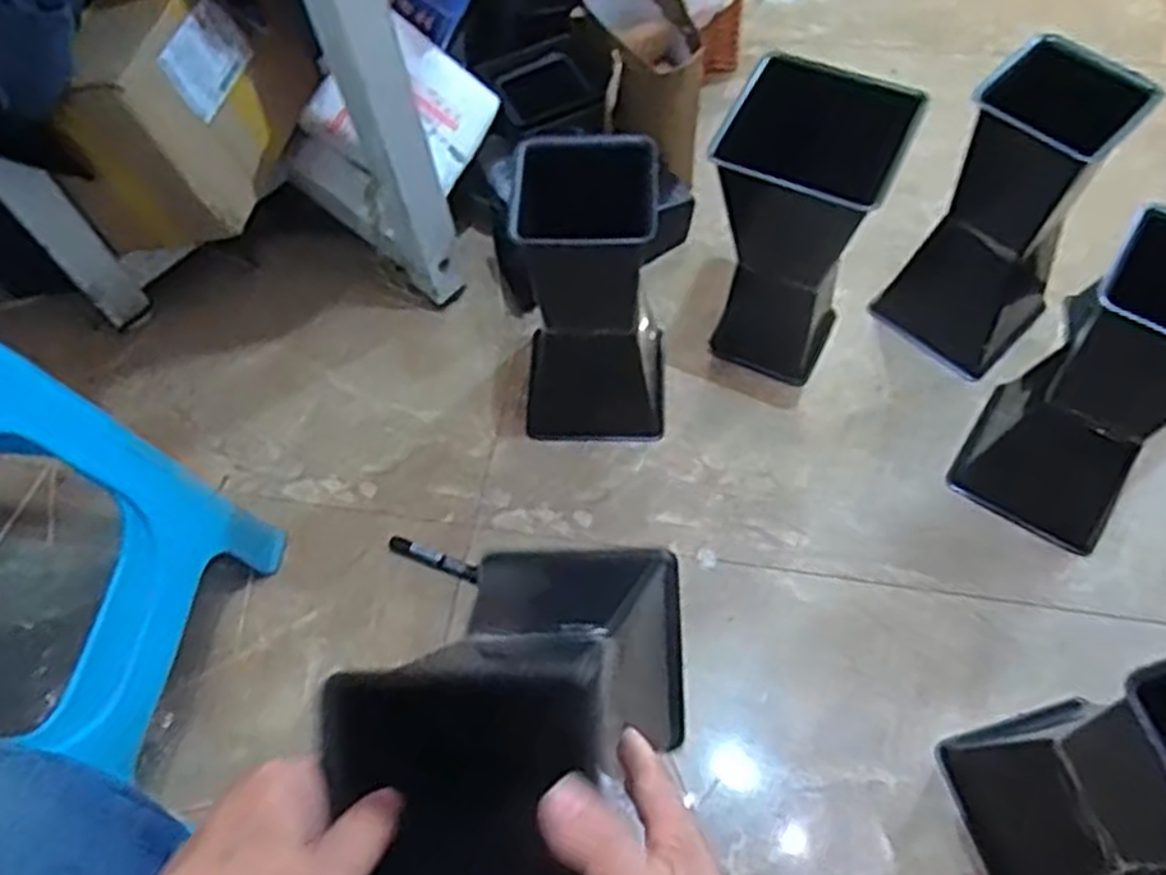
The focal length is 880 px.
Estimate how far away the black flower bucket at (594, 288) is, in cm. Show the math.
Edge pixels: (581, 135), (590, 441)
Actual span ≈ 29.4 cm
Span in pixels = sqrt((590 - 581)^2 + (441 - 135)^2) = 306 px
Distance from the camera = focal length * actual span / span in pixels = 880 * 29.4 / 306 = 84.5 cm
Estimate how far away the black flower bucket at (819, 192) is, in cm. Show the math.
Edge pixels: (843, 69), (722, 360)
Actual span ≈ 31.2 cm
Span in pixels = sqrt((843 - 722)^2 + (360 - 69)^2) = 315 px
Distance from the camera = focal length * actual span / span in pixels = 880 * 31.2 / 315 = 87.2 cm
